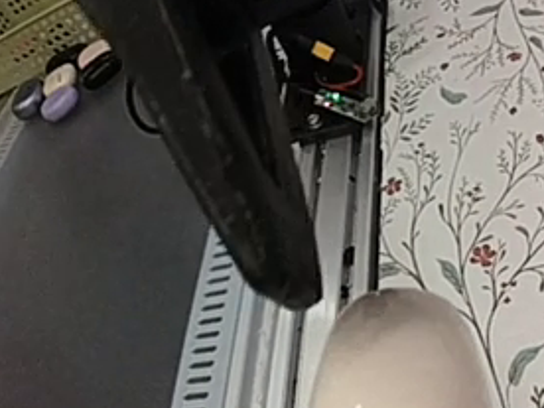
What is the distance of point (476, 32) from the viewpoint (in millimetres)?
520

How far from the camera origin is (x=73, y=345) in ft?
1.619

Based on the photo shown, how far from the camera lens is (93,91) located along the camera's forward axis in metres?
0.762

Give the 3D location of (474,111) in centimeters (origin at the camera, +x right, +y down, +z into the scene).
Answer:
(14.4, -6.6, 46.2)

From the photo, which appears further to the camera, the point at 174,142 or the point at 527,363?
the point at 527,363

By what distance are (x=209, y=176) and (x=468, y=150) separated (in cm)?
38.9

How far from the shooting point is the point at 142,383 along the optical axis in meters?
0.438

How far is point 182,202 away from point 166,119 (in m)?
0.471

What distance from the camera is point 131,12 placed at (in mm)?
81

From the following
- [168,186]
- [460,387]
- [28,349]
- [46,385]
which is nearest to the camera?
[460,387]

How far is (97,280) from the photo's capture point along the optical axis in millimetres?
530

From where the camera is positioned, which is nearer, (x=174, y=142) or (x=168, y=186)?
(x=174, y=142)

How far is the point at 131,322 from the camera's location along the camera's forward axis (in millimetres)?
480

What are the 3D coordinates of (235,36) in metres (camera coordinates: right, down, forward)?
(-0.007, -0.030, 0.121)

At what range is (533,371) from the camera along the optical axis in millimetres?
319

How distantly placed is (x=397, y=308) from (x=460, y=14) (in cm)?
50.9

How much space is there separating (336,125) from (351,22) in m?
0.104

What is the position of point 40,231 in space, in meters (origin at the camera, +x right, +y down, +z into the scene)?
(-0.222, 0.028, 0.619)

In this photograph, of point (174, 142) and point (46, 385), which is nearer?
point (174, 142)

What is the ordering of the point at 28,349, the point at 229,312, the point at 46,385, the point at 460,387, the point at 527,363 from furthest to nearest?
the point at 28,349 > the point at 46,385 > the point at 229,312 > the point at 527,363 > the point at 460,387

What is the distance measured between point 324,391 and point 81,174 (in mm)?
604

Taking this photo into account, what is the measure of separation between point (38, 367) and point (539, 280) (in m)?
0.371

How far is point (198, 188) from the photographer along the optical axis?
7.8 centimetres
